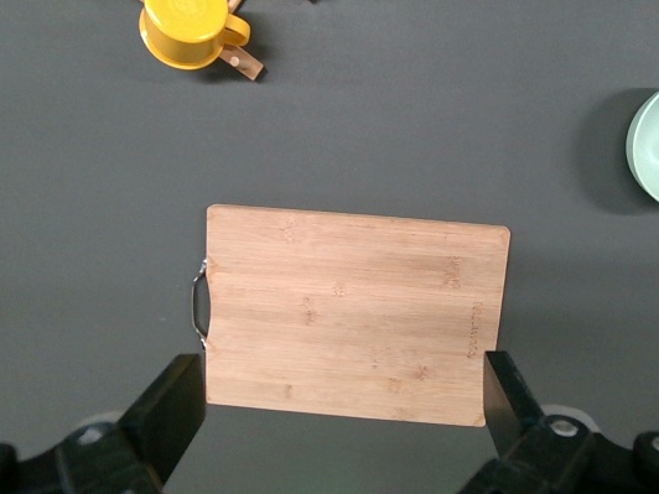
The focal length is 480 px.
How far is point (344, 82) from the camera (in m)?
0.509
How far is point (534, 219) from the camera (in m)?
0.527
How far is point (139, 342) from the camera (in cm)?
56.5
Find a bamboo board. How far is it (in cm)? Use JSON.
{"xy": [348, 315], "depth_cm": 53.9}
